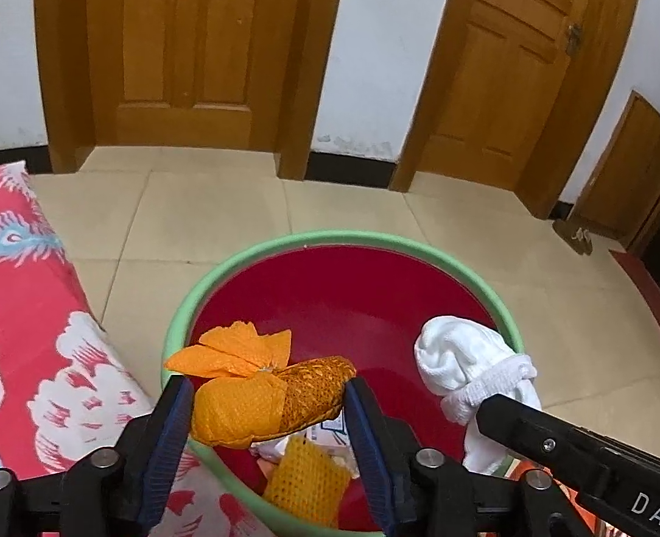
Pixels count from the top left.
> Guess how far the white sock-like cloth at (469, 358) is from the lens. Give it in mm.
159 millimetres
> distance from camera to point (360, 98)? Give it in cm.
122.6 centimetres
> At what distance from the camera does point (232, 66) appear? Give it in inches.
48.9 inches
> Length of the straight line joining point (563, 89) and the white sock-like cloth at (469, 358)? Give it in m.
1.975 metres
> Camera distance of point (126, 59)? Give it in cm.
110.9 centimetres
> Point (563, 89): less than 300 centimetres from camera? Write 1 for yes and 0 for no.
1
